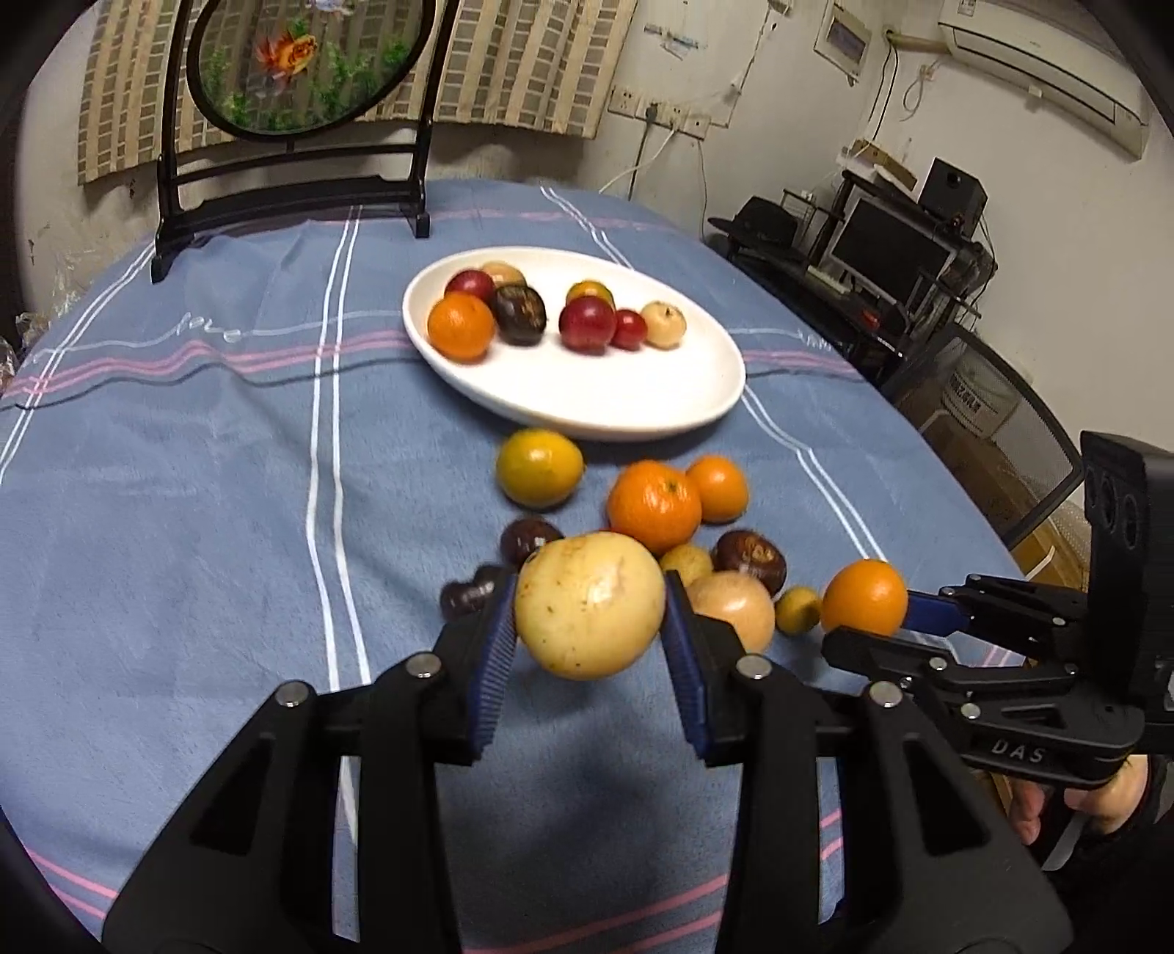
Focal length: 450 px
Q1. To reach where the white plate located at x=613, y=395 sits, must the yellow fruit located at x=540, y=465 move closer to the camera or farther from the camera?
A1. farther

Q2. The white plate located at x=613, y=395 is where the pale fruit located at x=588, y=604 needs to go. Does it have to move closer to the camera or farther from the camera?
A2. farther

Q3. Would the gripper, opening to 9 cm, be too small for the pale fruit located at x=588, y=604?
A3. nope

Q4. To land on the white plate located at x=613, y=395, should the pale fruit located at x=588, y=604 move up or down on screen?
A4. up

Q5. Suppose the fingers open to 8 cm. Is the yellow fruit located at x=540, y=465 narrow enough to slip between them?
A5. yep

